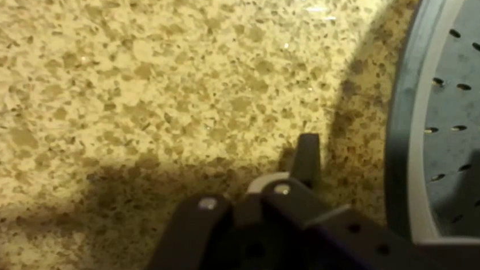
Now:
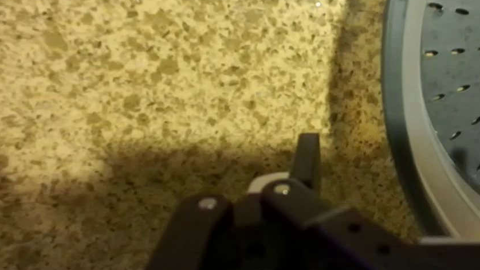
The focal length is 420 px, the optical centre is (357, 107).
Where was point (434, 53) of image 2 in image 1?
[434, 129]
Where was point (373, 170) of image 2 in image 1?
hidden
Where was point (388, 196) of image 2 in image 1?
out of view
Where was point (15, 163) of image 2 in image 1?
out of view
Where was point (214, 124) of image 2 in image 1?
hidden
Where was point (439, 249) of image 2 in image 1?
on the gripper
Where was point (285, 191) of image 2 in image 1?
on the gripper
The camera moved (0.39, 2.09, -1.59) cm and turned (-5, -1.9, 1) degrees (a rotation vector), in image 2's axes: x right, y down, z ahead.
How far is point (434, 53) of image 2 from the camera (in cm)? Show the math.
Same point in image 1: (434, 129)
Lens distortion: small
With the camera's turn undone = (434, 129) rotated by (5, 1.9, -1) degrees = (448, 91)
Parallax in y = 91 - 53 = 38 px
Pixels from centre = 91 - 107 = -16 px
Depth = (focal length * move down - pixels from centre * move ahead) / parallax = (420 * 2.09 - (-16) * (-1.59)) / 38 = (877.8 - 25.44) / 38 = 852.36 / 38 = 22.4 cm
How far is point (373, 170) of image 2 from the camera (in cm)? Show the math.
Same point in image 1: hidden, so can't triangulate
Depth ≈ 23.4 cm
